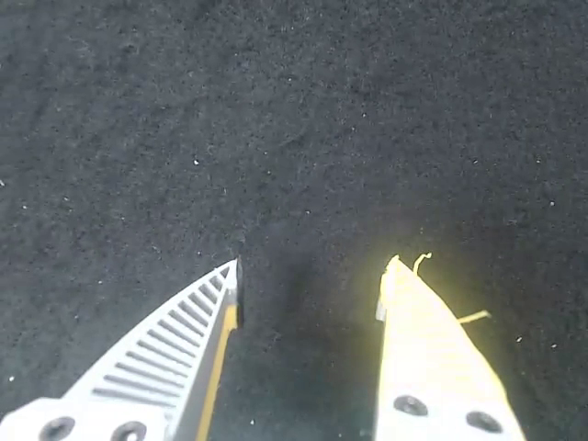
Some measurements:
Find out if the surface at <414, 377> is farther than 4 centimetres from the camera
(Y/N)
Y
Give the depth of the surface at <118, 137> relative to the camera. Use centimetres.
16.2 centimetres
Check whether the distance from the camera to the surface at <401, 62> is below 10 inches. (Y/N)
Y
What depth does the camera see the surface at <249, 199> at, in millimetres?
160 millimetres
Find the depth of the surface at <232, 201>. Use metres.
0.159 metres
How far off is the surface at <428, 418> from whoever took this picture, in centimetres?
7.1 centimetres
